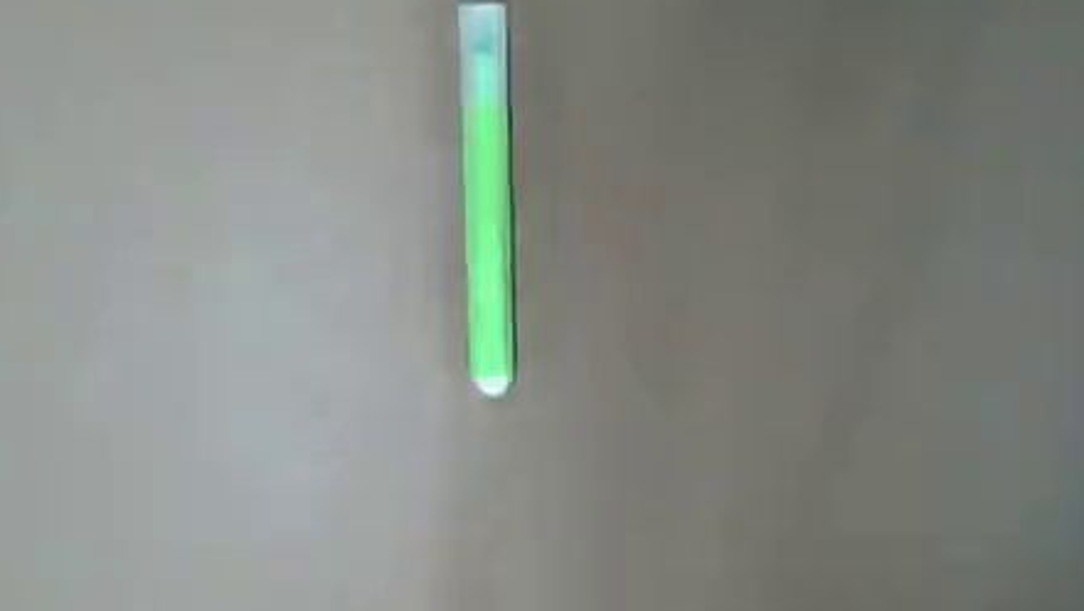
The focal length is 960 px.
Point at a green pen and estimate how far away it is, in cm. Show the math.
Pixel: (484, 20)
Opposite edges: (482, 3), (491, 394)
Apparent size = √((491 - 482)² + (394 - 3)²) = 391 px
True size ≈ 13.5 cm
Distance from the camera = focal length · true size / apparent size = 960 · 13.5 / 391 = 33.1 cm
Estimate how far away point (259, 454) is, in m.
0.361
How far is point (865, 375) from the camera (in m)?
0.352
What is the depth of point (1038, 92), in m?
0.323
